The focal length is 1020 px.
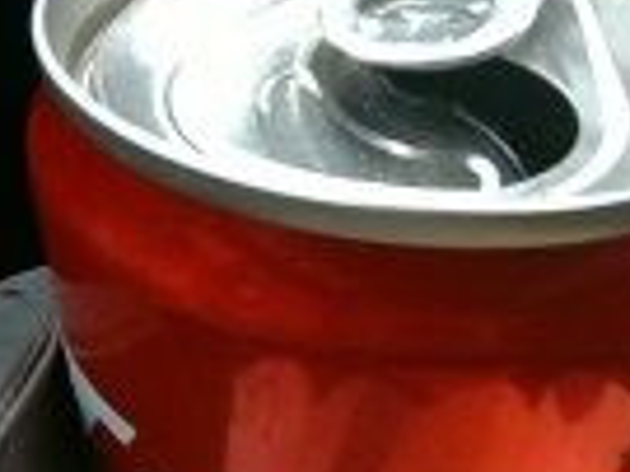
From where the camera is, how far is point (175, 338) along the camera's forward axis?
66 mm

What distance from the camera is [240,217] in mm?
62

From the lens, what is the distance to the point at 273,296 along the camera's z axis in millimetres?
62

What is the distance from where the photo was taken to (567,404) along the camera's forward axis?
6.4cm

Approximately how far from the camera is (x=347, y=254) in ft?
0.198

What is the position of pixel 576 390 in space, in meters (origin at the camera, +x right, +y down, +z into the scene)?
(0.016, 0.010, 0.064)

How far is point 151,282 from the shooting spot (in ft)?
0.212

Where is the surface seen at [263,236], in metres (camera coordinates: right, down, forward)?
(-0.003, 0.000, 0.061)

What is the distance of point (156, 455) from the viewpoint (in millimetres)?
73

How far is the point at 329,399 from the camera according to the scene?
64 mm

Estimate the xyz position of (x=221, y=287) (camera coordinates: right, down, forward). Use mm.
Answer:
(-6, 3, 63)

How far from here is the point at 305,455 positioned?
0.067 m
